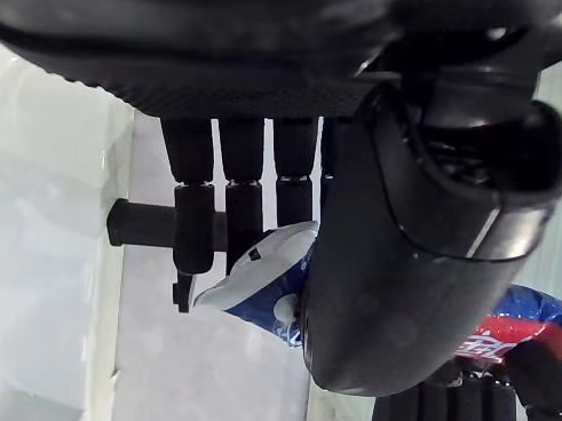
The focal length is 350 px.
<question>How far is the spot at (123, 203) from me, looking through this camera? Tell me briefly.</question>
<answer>In camera coordinates, the spot at (123, 203) has a depth of 18.7 in.</answer>
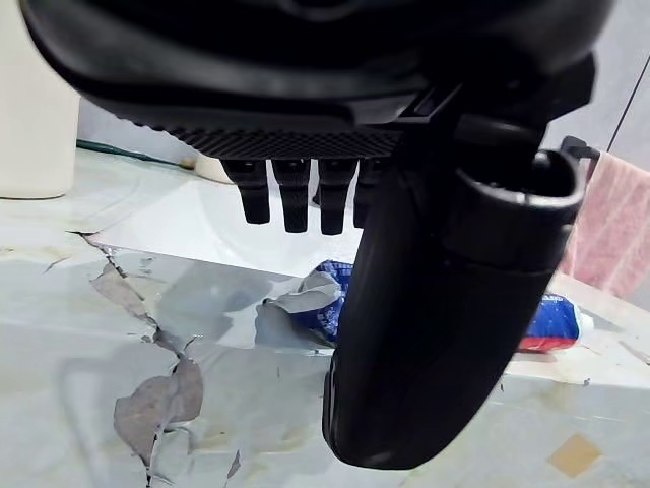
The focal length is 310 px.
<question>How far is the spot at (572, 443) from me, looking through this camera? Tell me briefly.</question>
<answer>In camera coordinates, the spot at (572, 443) has a depth of 7.3 in.</answer>
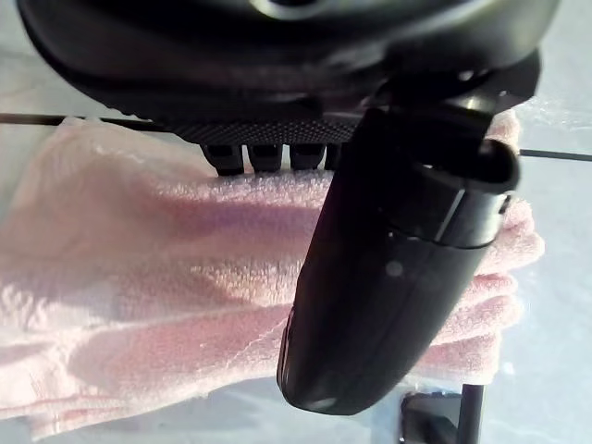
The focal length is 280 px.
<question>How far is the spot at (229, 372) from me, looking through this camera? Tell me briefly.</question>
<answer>In camera coordinates, the spot at (229, 372) has a depth of 6.0 in.</answer>
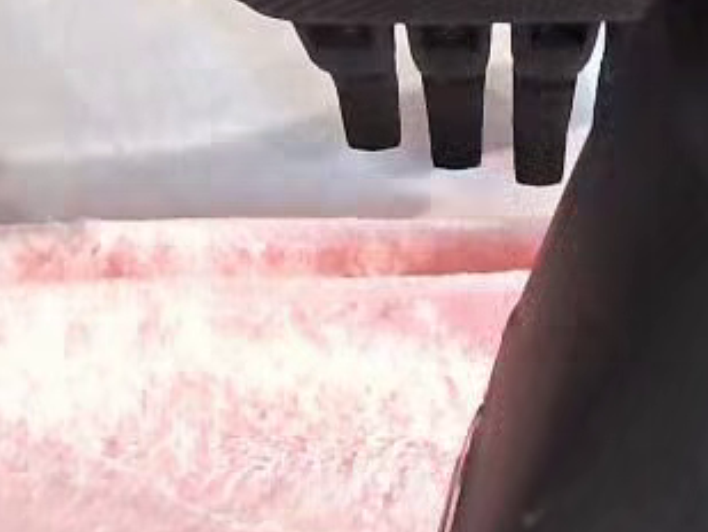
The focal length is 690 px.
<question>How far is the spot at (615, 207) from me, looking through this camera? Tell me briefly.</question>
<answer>In camera coordinates, the spot at (615, 207) has a depth of 2.2 in.</answer>
